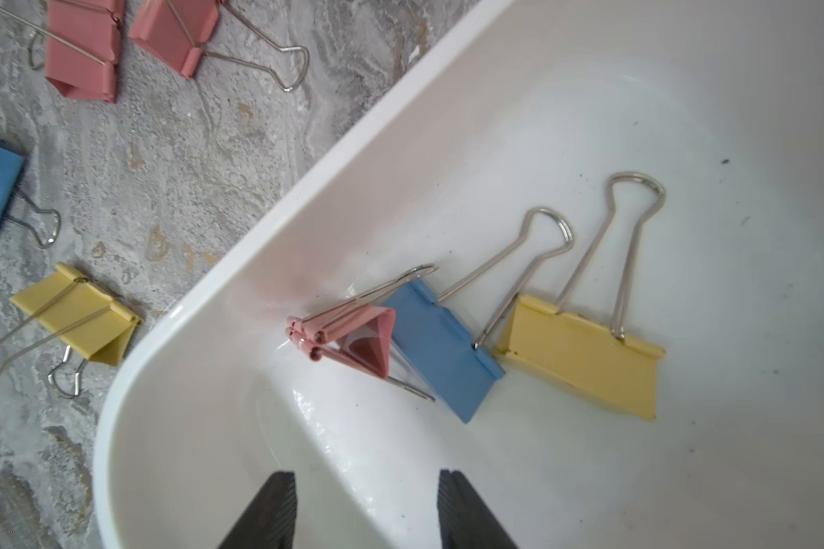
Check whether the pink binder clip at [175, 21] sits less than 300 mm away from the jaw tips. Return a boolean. true
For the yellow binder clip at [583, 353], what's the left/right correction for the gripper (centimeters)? right 7 cm
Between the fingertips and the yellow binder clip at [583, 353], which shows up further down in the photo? the fingertips
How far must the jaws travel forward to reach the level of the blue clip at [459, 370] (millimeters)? ~40 mm
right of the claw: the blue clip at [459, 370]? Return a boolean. true
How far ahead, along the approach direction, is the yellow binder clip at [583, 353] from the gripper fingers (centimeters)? ~4 cm
